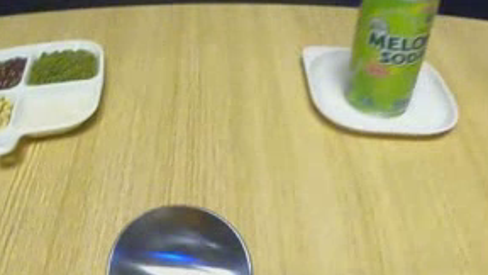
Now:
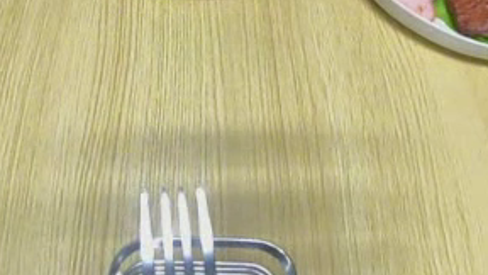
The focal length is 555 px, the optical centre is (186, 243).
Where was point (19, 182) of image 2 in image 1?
out of view
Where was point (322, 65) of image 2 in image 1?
out of view
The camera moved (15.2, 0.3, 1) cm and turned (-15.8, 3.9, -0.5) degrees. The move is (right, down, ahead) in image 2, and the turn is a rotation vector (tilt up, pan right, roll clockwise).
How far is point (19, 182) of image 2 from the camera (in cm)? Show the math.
Match in image 1: out of view, so can't triangulate
Depth ≈ 33.3 cm
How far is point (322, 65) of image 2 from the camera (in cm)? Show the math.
Match in image 1: out of view, so can't triangulate
Depth ≈ 36.6 cm
